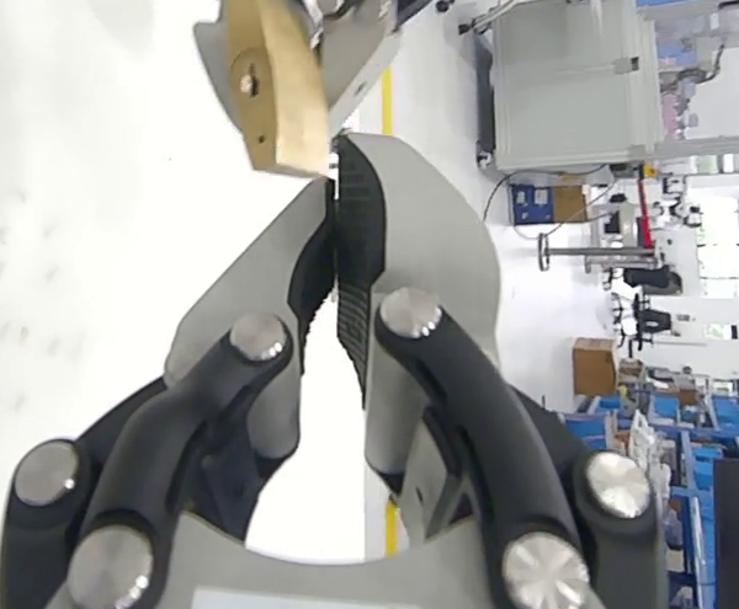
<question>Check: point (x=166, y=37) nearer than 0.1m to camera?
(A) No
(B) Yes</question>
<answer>(A)</answer>
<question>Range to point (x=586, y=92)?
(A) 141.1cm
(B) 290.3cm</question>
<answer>(B)</answer>
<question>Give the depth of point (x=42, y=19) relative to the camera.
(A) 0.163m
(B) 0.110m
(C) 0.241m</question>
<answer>(C)</answer>
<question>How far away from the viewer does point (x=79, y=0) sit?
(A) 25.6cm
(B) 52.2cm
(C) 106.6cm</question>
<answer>(A)</answer>
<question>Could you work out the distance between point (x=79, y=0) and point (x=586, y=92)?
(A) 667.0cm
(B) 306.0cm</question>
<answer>(B)</answer>
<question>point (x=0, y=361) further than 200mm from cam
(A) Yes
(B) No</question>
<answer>(A)</answer>
